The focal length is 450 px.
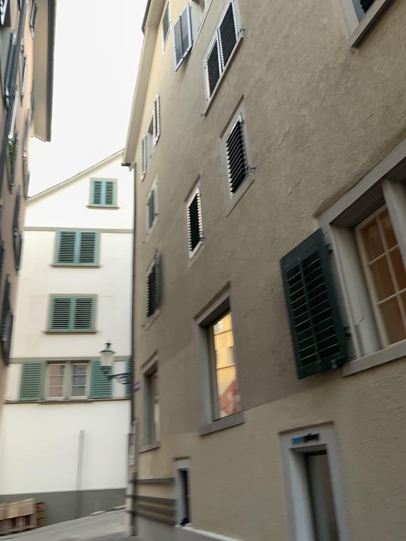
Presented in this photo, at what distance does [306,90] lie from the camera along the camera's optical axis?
491 centimetres

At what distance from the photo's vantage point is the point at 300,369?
4.67m

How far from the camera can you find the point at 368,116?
13.5 feet

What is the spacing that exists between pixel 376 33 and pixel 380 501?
13.1ft

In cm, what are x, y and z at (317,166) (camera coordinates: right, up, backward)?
(119, 107, -476)

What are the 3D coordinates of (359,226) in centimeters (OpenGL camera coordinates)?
(162, 45, -472)

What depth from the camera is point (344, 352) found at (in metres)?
4.12

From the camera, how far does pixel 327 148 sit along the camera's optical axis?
15.2 feet

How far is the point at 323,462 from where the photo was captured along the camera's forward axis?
430 cm

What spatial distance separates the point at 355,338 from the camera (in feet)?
13.6

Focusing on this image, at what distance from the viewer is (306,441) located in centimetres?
457

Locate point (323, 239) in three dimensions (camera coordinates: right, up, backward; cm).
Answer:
(121, 31, -458)

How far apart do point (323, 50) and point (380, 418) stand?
3.60 meters

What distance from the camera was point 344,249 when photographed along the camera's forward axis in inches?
177
